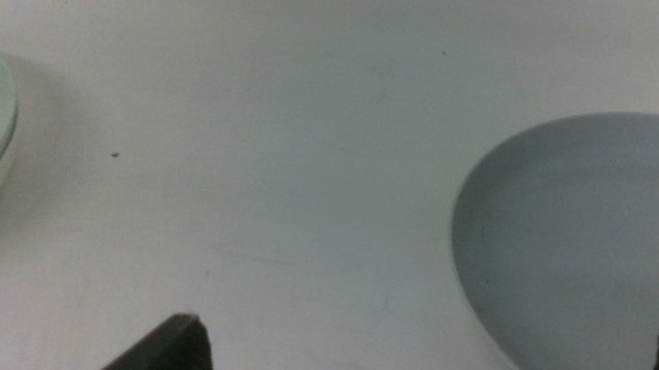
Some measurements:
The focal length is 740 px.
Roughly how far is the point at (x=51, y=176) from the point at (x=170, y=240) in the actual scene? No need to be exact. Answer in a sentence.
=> The 3D distance between the point at (x=51, y=176) and the point at (x=170, y=240) comes to 0.07 m.
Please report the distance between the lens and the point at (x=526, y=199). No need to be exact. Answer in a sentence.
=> The point at (x=526, y=199) appears at a camera distance of 0.32 m.
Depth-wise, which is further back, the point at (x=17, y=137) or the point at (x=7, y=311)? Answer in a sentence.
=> Of the point at (x=17, y=137) and the point at (x=7, y=311), the more distant from the viewpoint is the point at (x=17, y=137).
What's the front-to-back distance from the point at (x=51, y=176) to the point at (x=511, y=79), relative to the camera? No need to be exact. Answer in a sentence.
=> Along the optical axis, the point at (x=511, y=79) is offset behind the point at (x=51, y=176) by 0.06 m.
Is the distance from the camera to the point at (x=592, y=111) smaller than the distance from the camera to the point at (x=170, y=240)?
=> no
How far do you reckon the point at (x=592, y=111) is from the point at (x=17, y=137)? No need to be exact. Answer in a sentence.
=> The distance from the point at (x=592, y=111) to the point at (x=17, y=137) is 0.28 m.
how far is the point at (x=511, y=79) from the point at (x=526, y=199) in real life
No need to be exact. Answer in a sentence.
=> The direct distance between the point at (x=526, y=199) and the point at (x=511, y=79) works out to 0.11 m.
